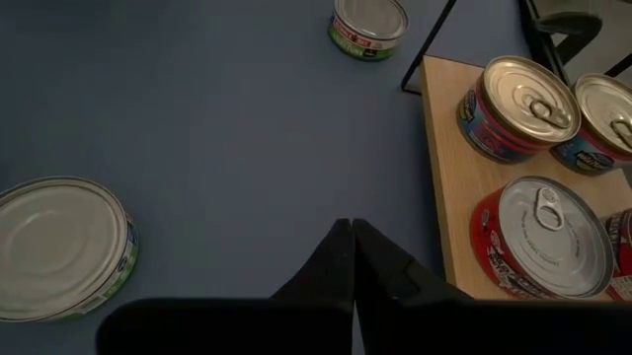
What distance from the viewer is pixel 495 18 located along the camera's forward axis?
18.11 inches

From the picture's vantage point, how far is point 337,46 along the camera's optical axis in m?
0.362

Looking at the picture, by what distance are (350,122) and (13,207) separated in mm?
257

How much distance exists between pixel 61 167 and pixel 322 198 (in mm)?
200

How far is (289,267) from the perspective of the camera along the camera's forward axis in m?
0.240

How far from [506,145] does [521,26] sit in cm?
32.4

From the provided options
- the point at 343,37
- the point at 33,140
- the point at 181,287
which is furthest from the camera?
the point at 343,37

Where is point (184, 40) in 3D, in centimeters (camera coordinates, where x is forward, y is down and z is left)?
(31.9, -13.8, 13.4)

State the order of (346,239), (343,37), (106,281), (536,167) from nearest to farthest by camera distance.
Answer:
(346,239)
(106,281)
(536,167)
(343,37)

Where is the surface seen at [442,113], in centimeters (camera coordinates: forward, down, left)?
(28.6, -5.9, -11.1)

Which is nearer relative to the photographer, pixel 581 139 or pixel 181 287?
pixel 181 287

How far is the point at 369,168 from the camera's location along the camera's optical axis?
0.296 m

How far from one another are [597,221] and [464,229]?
0.296 ft

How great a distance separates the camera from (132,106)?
273 mm

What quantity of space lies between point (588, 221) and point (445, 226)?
0.319ft

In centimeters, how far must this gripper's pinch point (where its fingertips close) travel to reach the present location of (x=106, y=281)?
15.7

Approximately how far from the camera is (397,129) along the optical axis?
0.325 m

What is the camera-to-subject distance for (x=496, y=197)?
0.221m

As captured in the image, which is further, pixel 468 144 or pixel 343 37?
pixel 343 37

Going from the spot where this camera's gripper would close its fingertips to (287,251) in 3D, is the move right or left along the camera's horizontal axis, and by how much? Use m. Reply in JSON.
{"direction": "left", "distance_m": 0.034}

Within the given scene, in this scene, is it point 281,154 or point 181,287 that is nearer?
point 181,287

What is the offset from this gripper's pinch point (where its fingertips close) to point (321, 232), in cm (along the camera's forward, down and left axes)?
(14.9, 2.4, 0.8)

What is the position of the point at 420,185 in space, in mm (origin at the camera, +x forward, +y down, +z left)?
(300, 6, -95)

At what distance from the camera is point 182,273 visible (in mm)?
222

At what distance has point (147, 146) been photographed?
260mm

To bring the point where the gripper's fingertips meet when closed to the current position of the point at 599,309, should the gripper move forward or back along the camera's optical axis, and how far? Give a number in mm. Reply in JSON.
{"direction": "back", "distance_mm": 75}

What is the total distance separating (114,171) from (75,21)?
0.171 m
